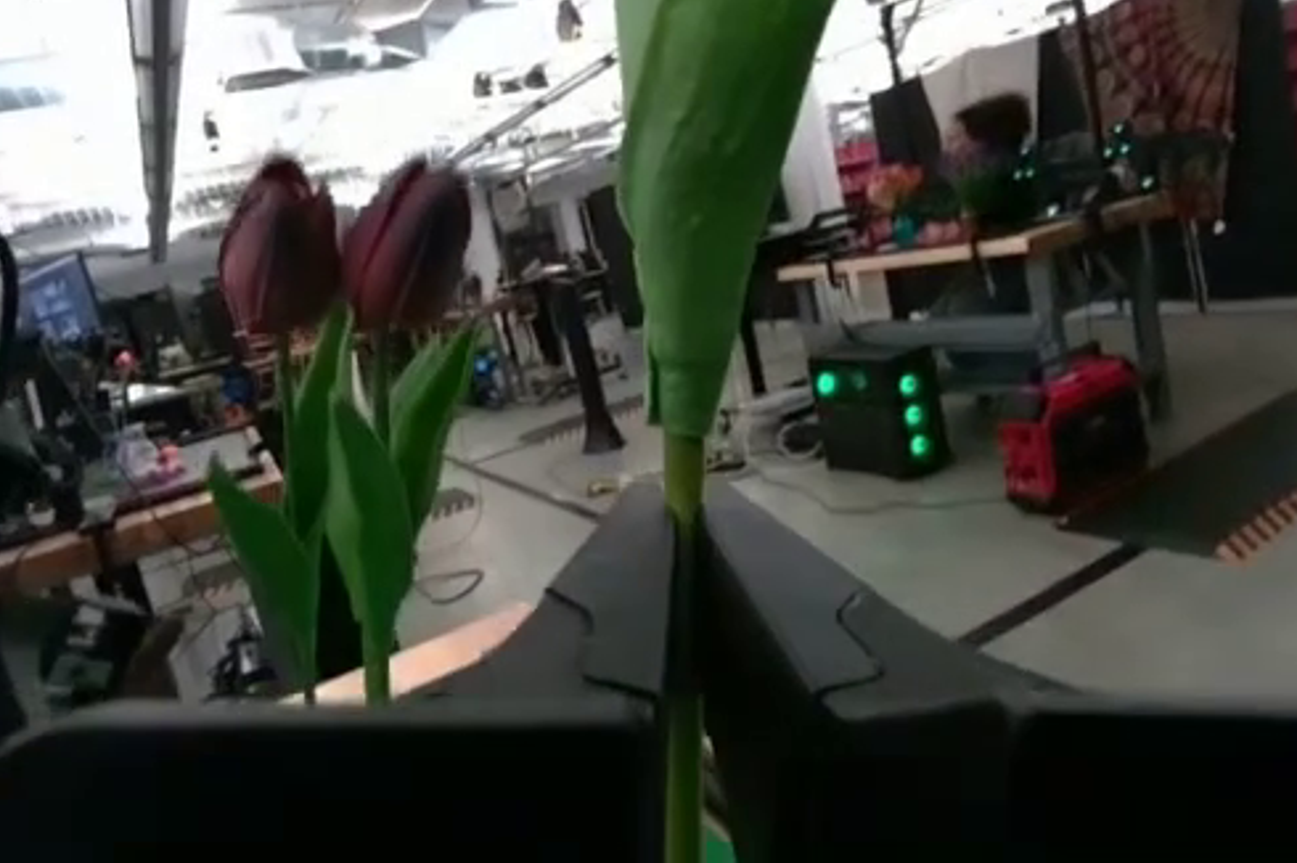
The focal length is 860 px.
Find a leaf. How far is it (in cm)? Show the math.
Pixel: (371, 533)
Edge pixels: (327, 531), (407, 511)
Size in the image = sqrt((407 - 327)^2 + (531 - 511)^2) = 82 px
True size ≈ 2.6 cm
Depth = focal length * true size / size in the image = 860 * 2.6 / 82 = 27.3 cm
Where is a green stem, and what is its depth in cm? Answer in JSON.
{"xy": [681, 451], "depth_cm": 9.6}
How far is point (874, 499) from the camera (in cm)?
307.8
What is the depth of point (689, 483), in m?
0.098
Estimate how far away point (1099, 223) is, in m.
2.976
